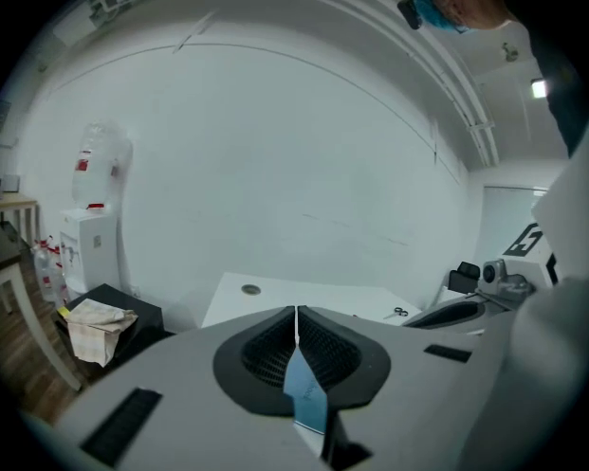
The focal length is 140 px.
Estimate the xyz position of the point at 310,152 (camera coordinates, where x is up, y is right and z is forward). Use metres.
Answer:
(0.482, 0.092, 0.756)

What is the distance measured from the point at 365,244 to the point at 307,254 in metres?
0.437

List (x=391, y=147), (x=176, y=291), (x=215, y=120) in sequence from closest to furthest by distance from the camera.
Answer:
(x=215, y=120) → (x=176, y=291) → (x=391, y=147)

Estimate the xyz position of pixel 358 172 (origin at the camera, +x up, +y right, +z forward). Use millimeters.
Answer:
(412, 423, 852)

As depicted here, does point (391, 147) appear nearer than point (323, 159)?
No

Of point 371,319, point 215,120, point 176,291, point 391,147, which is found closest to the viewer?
point 371,319

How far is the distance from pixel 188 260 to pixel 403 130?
1883mm

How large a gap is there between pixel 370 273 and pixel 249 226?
92.3 cm

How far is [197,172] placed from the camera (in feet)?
2.085

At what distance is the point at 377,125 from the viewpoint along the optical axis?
831 mm

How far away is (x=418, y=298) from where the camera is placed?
4.242 ft

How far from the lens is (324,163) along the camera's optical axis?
0.787 meters

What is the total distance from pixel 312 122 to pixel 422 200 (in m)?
1.200

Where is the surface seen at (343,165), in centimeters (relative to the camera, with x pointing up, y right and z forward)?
(43.9, 30.7, 81.8)

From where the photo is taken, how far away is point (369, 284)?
102.2cm

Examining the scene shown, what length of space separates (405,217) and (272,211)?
1.084 m

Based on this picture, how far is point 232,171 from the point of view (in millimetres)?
679

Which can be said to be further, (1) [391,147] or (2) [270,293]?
(1) [391,147]

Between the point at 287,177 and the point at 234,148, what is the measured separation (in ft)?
1.074

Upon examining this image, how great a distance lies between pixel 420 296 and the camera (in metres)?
1.301

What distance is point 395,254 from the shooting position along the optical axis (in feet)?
3.473

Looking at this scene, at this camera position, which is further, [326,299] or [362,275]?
[362,275]

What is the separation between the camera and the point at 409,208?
1.026 m
